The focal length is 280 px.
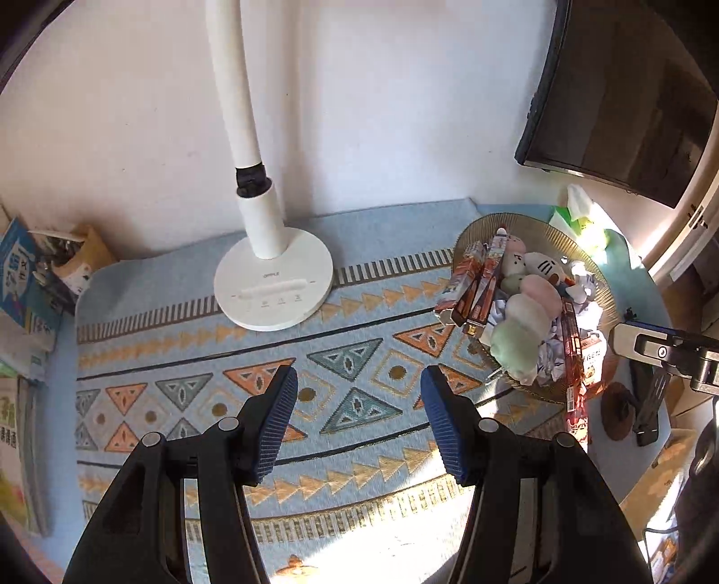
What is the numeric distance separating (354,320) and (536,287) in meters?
0.204

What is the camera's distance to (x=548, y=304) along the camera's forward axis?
22.3 centimetres

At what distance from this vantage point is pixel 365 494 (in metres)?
0.218

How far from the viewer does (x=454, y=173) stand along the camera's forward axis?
1.260 feet

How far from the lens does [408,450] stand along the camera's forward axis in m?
0.243

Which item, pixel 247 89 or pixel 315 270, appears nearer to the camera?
pixel 247 89

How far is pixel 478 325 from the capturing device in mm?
215

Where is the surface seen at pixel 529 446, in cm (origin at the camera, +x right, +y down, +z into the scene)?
(5.2, 4.4, 6.3)

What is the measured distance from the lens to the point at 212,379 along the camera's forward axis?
10.74 inches

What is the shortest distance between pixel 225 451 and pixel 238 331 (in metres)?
0.265

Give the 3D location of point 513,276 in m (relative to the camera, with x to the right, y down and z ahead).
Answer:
(0.178, -0.027, 0.277)

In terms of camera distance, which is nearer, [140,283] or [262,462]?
[262,462]

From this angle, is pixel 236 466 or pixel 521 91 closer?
pixel 236 466

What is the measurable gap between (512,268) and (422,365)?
15.4 cm

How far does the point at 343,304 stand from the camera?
330mm

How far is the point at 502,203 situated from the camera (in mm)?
454

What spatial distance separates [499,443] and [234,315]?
0.299 meters
